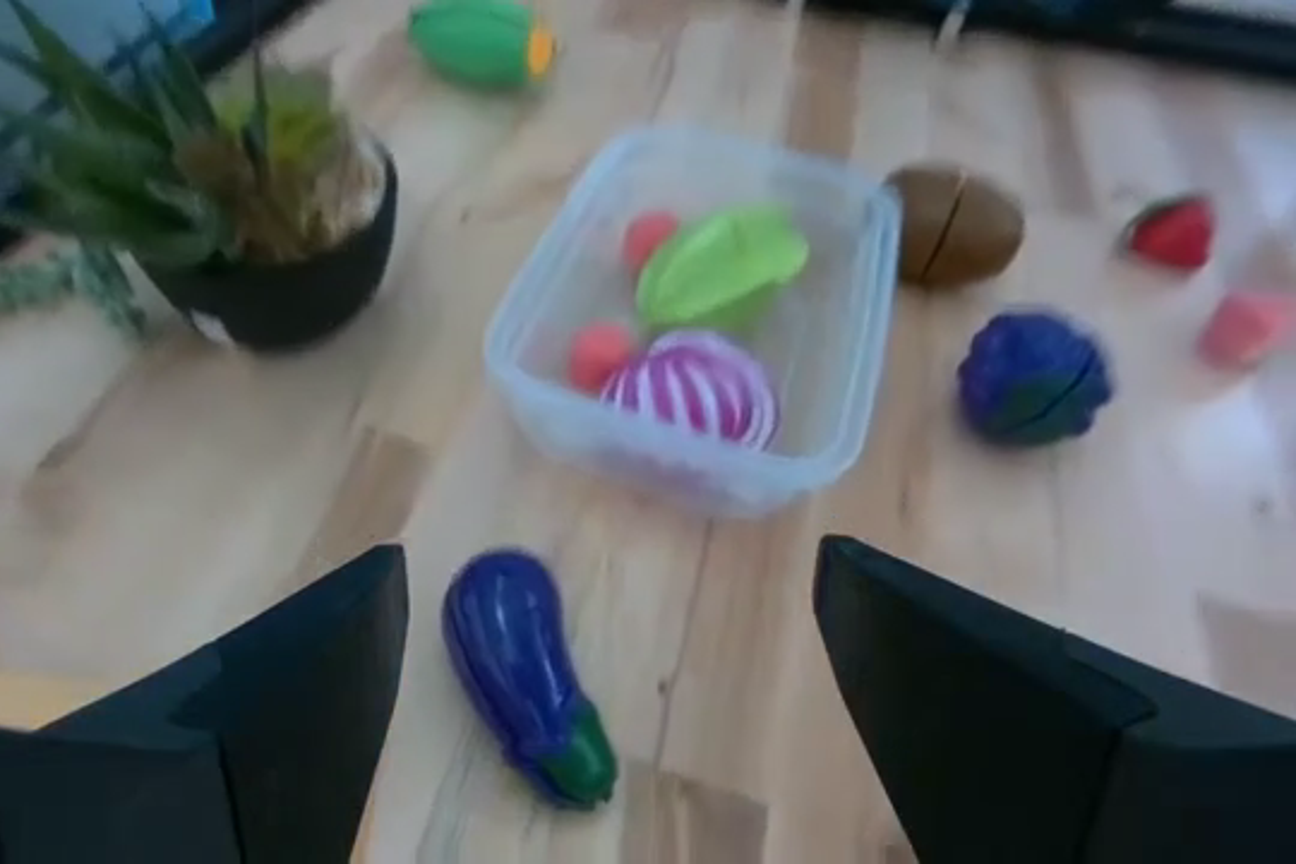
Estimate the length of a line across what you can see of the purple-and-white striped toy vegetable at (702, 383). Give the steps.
Real size ~ 5.3 cm
Opposite edges: (632, 359), (777, 409)
Size in pixels = sqrt((777 - 632)**2 + (409 - 359)**2) = 153 px
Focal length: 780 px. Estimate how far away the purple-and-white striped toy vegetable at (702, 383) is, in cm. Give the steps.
Distance from the camera = focal length * real size / size in pixels = 780 * 5.3 / 153 = 27.0 cm
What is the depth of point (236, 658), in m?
0.071
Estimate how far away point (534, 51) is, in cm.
43.1
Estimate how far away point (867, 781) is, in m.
0.221
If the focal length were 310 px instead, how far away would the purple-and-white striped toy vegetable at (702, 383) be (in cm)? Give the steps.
Distance from the camera = focal length * real size / size in pixels = 310 * 5.3 / 153 = 10.7 cm
